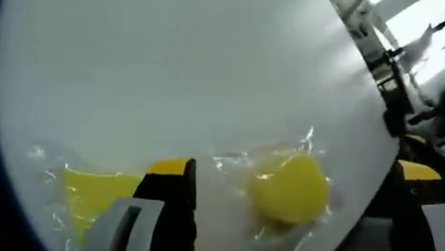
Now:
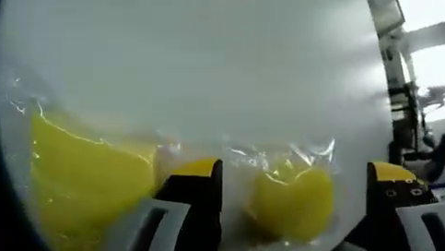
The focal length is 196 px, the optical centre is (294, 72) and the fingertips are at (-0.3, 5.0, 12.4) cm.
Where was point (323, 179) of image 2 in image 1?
[309, 161]
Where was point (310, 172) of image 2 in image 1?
[293, 158]
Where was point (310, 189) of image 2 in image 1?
[299, 172]
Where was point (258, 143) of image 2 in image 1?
[249, 147]
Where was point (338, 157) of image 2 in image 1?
[322, 140]
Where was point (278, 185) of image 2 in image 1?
[268, 174]
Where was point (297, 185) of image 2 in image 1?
[282, 172]
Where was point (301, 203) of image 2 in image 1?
[291, 188]
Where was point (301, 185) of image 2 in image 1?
[287, 171]
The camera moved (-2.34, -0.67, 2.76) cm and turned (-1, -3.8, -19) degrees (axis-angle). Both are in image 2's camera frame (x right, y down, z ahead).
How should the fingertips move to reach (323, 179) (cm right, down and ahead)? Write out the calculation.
In image 1: (309, 161)
Lens distortion: too large to triangulate
Depth by eye ~ 15.6 cm
Right of the camera ~ 2.6 cm
Down from the camera ~ 9.6 cm
From the fingertips = (right, down, depth) - fingertips = (2.6, 9.6, 15.6) - (-0.3, 5.0, 12.4) = (2.9, 4.6, 3.2) cm
Would the fingertips close on that exact spot? no
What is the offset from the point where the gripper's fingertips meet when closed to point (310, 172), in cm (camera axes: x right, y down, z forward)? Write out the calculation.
In image 1: (293, 158)
Lens distortion: too large to triangulate
Depth by eye ~ 14.8 cm
Right of the camera ~ 1.3 cm
Down from the camera ~ 8.3 cm
From the fingertips = (right, down, depth) - fingertips = (1.3, 8.3, 14.8) - (-0.3, 5.0, 12.4) = (1.6, 3.3, 2.4) cm
Would the fingertips close on that exact spot? no
